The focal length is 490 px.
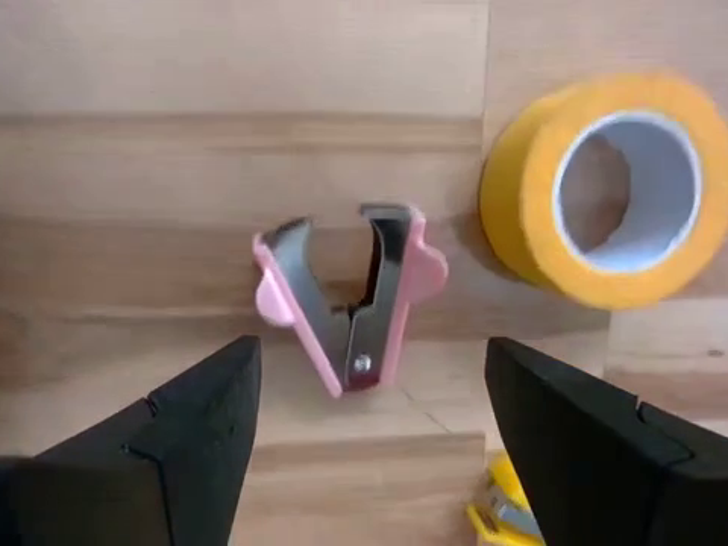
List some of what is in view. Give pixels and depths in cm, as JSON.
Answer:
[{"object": "yellow tape roll", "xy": [613, 191], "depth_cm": 16.4}, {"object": "pink stapler remover", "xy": [373, 326], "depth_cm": 13.8}]

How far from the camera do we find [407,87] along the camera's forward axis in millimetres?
145

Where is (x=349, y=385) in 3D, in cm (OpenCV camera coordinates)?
(-0.4, 3.3, 14.3)

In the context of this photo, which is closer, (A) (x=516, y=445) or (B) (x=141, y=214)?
(A) (x=516, y=445)

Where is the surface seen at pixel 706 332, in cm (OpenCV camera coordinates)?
(12.0, 2.1, 18.1)

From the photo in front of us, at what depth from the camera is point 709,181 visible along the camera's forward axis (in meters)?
0.14

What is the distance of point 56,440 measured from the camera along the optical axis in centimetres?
14.2

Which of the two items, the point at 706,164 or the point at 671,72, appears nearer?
the point at 706,164

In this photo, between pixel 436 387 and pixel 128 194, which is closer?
pixel 128 194

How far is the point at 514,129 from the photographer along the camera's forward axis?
0.14 metres

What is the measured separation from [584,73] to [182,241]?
0.432 ft

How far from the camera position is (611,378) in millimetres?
177

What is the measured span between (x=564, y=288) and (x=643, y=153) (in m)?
0.05

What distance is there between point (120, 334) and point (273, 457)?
0.203 feet

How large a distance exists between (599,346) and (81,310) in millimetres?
167

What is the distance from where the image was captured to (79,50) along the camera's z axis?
0.12 meters

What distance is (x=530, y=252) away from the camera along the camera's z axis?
0.436 ft

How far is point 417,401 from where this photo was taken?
0.535 ft
